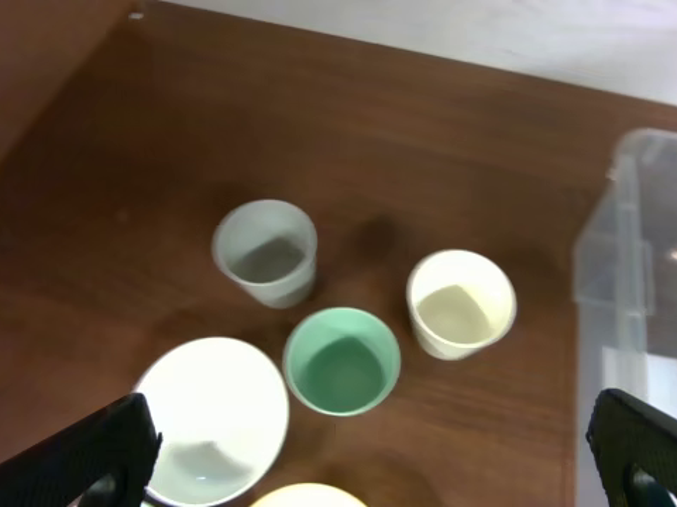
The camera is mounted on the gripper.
[request] Estimate how far from the lens the spot at (485, 337) is.
(A) 27 cm (B) 38 cm
[reply] (B) 38 cm
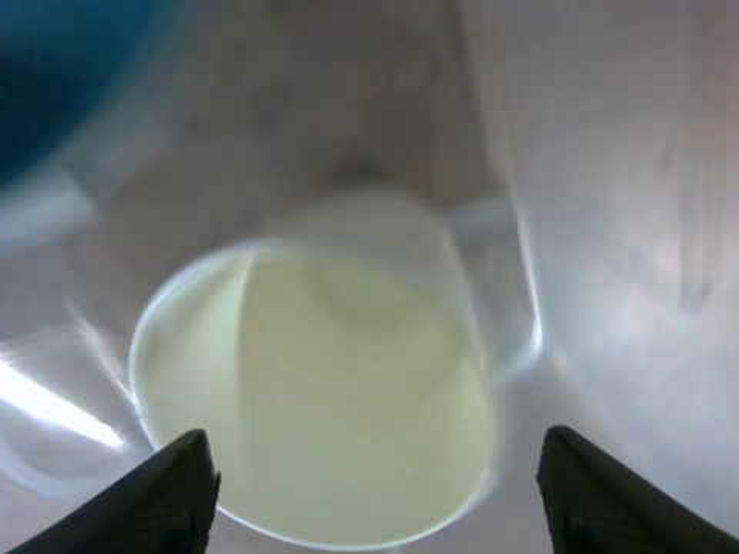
[request] Estimate how far from the lens the spot at (553, 33) is.
(A) 8 cm (B) 16 cm (C) 5 cm (D) 11 cm
[reply] (B) 16 cm
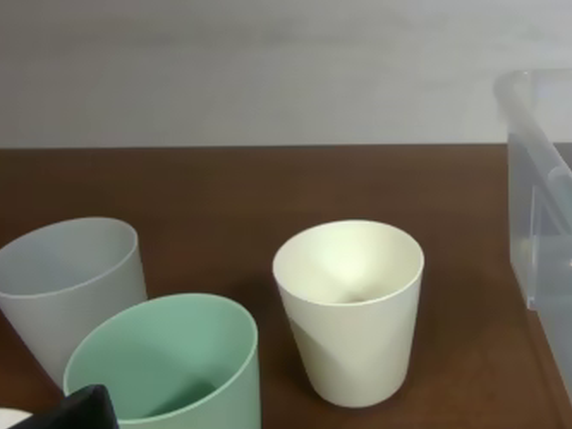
[request] Estimate how far from the lens the spot at (387, 7) is.
(A) 29 cm (B) 15 cm (C) 56 cm
[reply] (C) 56 cm
